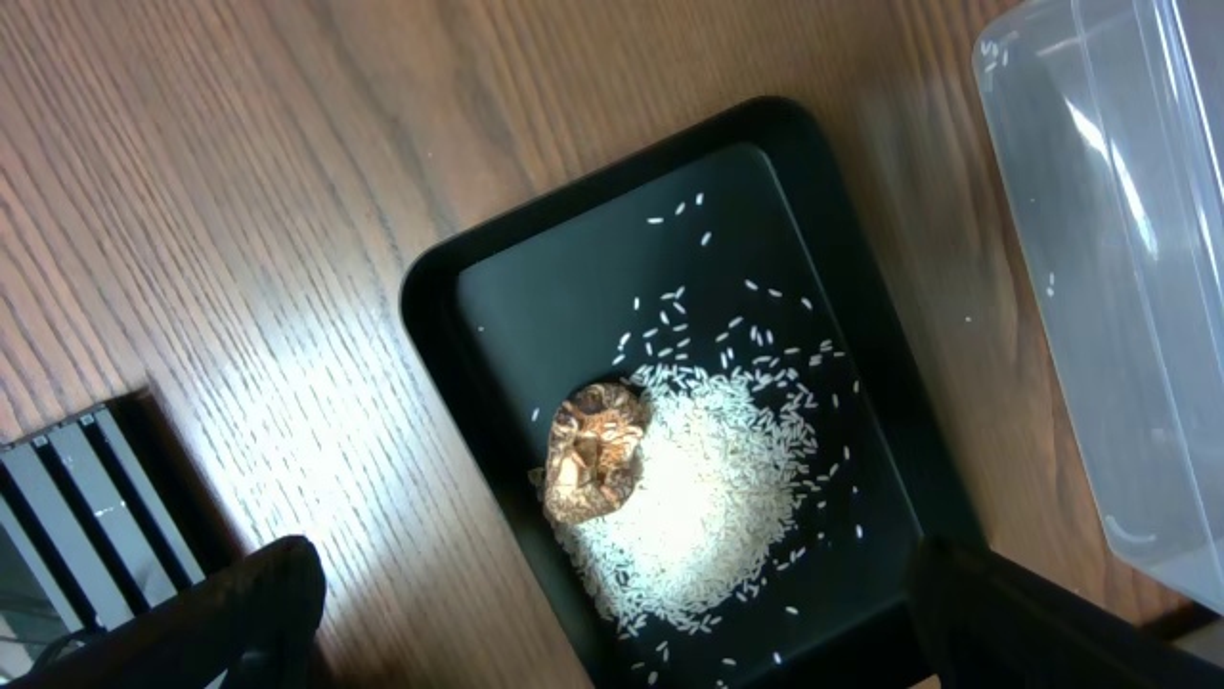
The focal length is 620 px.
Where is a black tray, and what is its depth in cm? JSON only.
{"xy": [521, 293], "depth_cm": 28.4}
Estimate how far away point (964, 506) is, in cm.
28.9
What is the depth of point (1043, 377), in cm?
32.1
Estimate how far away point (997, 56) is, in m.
0.289
